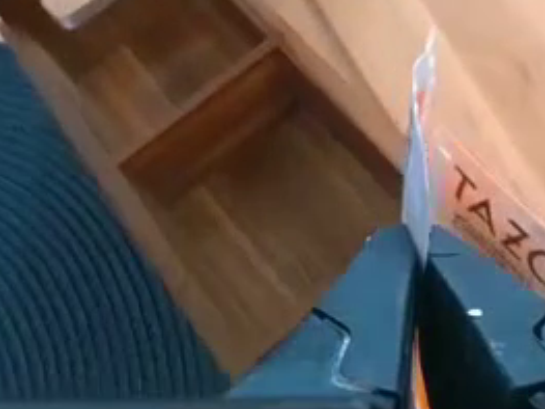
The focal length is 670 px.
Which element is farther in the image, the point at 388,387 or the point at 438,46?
the point at 438,46

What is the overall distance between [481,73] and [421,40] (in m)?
0.029

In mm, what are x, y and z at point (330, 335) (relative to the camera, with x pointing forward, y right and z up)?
(70, 6, -13)

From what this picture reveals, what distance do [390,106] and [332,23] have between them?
0.157ft

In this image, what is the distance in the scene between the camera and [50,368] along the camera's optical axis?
0.254m

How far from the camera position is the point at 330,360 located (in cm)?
6.5

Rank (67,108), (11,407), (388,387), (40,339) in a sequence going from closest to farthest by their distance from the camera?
(11,407), (388,387), (67,108), (40,339)

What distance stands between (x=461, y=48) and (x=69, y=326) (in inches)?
7.01

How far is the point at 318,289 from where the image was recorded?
0.225 meters

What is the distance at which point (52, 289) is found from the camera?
0.266 metres

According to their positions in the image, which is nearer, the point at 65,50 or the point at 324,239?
the point at 324,239

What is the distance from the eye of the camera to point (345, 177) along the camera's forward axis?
23.8 centimetres

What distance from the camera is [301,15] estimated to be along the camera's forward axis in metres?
0.280

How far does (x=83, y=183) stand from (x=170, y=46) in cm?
6.6

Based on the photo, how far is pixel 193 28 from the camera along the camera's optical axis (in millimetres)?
285

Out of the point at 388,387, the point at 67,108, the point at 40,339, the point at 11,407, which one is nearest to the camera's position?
the point at 11,407

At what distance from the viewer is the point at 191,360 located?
239mm

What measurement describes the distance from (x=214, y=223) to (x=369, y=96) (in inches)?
2.97

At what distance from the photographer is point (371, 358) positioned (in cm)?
6.5

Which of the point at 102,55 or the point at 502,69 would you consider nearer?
the point at 502,69

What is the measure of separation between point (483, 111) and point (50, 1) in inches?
8.23

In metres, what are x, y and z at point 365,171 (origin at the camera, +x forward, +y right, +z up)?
(0.235, 0.033, 0.012)

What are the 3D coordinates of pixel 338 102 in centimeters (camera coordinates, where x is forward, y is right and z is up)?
(20.3, 2.1, 3.1)
